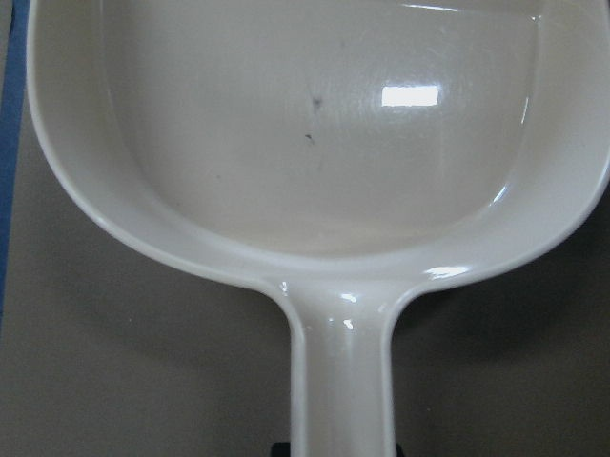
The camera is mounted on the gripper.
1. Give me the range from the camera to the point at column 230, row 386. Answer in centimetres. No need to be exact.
20 centimetres
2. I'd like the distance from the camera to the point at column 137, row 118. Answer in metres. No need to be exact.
0.19 metres
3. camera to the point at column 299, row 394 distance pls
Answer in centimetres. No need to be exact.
14 centimetres
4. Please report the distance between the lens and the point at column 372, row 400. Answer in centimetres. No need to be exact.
13 centimetres
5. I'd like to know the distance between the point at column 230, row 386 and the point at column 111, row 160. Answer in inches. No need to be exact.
4 inches
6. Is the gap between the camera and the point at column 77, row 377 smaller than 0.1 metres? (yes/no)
no
